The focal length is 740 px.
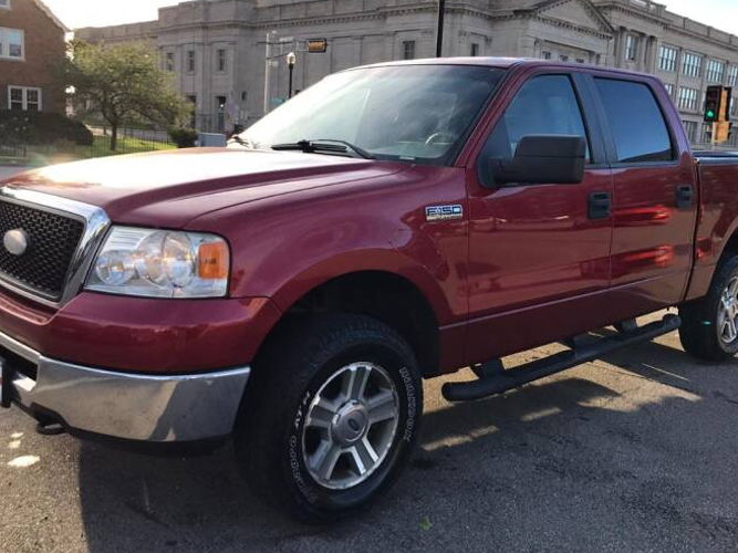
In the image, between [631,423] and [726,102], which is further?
[726,102]

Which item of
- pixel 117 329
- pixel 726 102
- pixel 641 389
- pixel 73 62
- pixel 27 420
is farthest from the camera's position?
pixel 73 62

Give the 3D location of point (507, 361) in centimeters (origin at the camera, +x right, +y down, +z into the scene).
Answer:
(107, 65, 572)

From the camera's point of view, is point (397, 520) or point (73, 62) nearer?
point (397, 520)

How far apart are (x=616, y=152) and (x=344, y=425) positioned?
2509 mm

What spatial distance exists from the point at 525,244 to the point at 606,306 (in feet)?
3.26

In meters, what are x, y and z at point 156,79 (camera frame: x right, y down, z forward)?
(-12.47, -11.60, 43.83)

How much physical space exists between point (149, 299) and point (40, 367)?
50 cm

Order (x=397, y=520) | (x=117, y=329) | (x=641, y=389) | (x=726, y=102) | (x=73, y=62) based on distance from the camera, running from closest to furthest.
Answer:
(x=117, y=329), (x=397, y=520), (x=641, y=389), (x=726, y=102), (x=73, y=62)

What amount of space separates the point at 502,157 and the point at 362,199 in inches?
35.3

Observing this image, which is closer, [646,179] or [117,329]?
[117,329]

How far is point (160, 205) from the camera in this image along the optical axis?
2831 mm

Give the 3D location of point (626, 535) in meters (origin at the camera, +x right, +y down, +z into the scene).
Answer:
(1.12, 1.13, 3.21)

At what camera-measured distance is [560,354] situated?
4.43 meters

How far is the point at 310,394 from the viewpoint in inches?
117

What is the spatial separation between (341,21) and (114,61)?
38.9m

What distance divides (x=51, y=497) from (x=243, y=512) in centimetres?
87

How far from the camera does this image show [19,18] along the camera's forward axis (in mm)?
41465

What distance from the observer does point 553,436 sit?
433 centimetres

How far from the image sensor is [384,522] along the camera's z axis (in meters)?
3.26

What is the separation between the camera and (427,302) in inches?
135

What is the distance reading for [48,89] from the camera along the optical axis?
141 ft

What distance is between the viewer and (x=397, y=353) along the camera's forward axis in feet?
10.6
